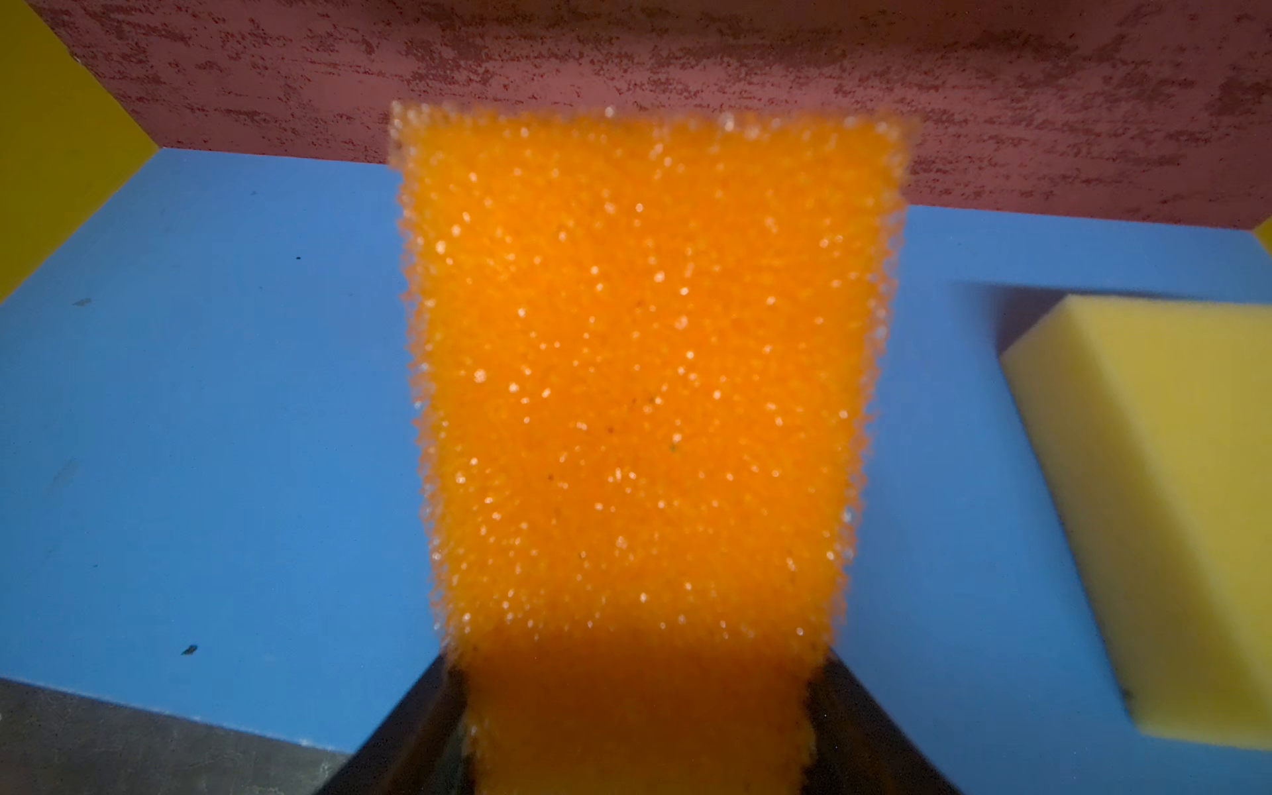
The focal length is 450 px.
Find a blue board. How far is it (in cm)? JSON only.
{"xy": [209, 484], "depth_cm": 13.8}
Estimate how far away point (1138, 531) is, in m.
0.11
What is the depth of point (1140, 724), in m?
0.10
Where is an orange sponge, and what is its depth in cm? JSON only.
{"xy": [651, 283], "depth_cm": 6.2}
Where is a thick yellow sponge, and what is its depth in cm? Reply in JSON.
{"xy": [1141, 382], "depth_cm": 11.6}
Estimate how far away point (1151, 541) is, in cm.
10.3
